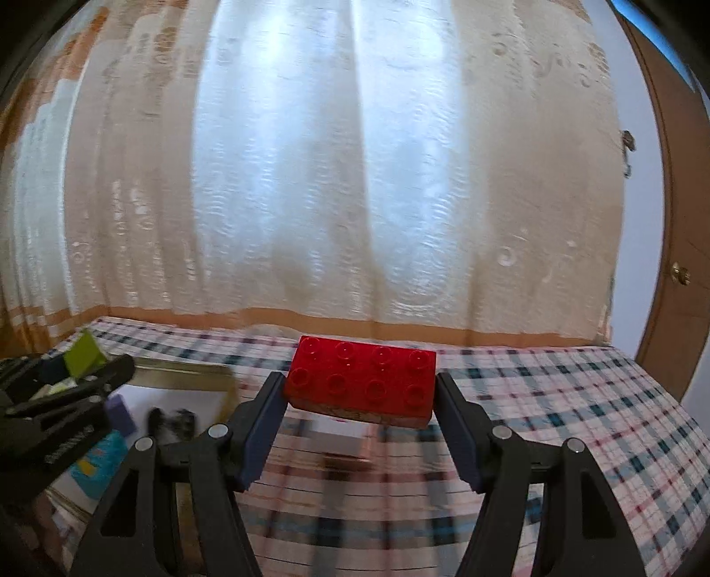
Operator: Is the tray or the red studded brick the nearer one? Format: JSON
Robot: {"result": "red studded brick"}
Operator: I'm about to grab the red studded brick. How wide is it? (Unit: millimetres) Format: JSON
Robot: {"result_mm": 33}
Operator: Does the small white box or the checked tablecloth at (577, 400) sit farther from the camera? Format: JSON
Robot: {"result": "checked tablecloth"}
